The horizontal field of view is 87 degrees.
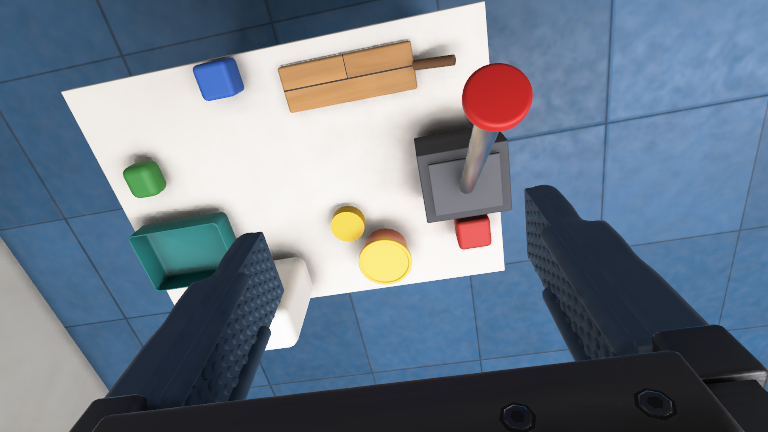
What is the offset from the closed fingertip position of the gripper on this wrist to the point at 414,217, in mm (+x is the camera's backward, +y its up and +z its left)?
(-637, 7, -55)

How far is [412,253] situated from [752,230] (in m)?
1.482

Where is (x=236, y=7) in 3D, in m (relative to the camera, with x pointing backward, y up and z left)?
(-1.227, 0.625, 0.442)

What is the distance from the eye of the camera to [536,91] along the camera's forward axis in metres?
1.314

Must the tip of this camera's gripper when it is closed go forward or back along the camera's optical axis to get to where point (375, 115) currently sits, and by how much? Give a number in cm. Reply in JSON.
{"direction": "forward", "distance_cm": 55.0}

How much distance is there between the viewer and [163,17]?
124.4 centimetres

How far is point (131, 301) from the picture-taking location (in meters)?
1.747

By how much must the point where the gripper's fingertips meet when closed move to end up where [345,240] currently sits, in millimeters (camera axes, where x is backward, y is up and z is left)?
(-634, -37, 78)

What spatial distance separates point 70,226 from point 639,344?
6.462 ft

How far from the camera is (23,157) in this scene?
146.2 centimetres

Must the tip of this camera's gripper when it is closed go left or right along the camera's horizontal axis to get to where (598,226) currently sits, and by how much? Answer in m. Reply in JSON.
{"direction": "right", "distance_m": 0.054}

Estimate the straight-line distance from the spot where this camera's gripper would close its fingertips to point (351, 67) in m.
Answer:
0.567

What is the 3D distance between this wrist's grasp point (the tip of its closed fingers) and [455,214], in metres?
0.533

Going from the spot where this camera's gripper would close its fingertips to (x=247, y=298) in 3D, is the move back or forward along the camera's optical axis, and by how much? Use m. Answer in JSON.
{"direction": "back", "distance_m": 0.021}

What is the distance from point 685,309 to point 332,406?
2.73 inches

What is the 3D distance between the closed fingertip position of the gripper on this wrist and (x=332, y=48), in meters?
0.582

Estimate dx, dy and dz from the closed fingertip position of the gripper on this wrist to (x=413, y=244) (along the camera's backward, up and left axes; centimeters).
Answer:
(-66.5, -4.7, -5.5)

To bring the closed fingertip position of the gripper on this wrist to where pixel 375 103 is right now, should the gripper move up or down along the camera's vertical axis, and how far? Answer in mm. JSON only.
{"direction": "up", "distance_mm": 201}

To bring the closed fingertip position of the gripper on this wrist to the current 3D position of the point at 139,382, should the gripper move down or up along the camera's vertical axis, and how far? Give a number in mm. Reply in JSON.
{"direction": "down", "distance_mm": 27}

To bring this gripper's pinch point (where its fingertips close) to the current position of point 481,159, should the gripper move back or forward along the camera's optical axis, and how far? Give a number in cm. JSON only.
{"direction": "forward", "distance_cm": 28.9}
